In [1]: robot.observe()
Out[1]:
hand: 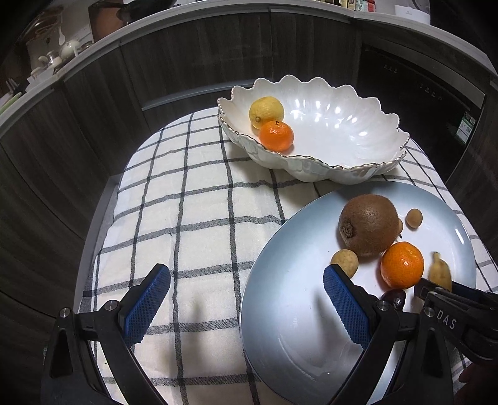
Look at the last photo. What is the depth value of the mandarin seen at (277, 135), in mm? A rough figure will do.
It's about 234 millimetres away.
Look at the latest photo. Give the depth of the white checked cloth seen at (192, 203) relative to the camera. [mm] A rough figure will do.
About 226 millimetres.
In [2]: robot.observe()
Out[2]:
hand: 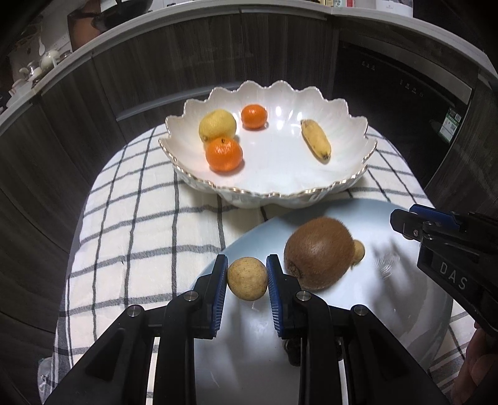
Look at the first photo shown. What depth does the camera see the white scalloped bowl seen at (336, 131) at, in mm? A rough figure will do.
Looks like 288 millimetres.
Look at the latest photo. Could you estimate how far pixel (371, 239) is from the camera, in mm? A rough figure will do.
Around 182 millimetres.
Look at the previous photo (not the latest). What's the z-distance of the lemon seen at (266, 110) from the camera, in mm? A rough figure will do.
I'd estimate 247 millimetres.
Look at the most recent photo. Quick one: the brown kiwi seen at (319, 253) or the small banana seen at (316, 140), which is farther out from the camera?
Looks like the small banana.
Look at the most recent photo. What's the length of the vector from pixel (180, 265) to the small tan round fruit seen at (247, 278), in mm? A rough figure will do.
110 millimetres
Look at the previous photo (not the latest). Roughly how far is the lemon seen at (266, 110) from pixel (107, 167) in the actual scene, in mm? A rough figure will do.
Around 1056 millimetres.
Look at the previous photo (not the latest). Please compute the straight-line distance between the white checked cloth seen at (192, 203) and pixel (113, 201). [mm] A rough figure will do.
The distance is about 1005 millimetres.
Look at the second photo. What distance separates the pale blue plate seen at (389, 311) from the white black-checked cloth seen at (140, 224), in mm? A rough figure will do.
I get 304 millimetres.
